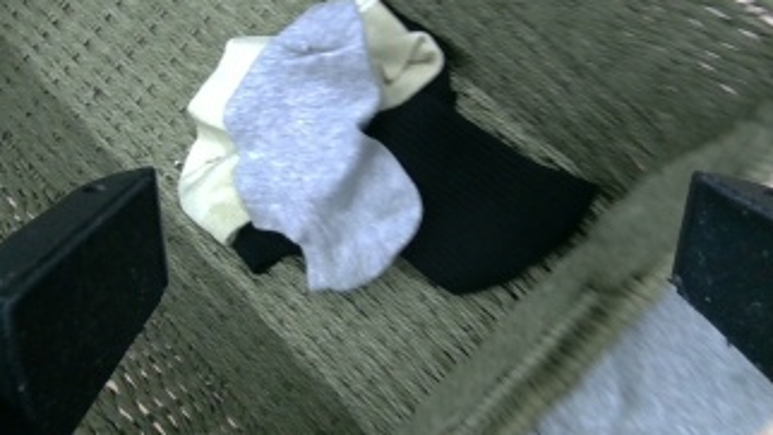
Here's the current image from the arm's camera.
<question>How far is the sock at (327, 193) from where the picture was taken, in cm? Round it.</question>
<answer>23 centimeters.</answer>
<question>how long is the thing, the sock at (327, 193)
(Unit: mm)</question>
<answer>116 millimeters.</answer>
